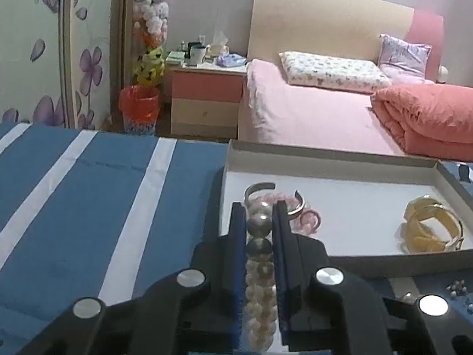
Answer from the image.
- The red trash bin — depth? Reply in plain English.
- The depth is 75 in.
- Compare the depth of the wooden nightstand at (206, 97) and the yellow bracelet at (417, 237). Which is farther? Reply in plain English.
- The wooden nightstand is the more distant one.
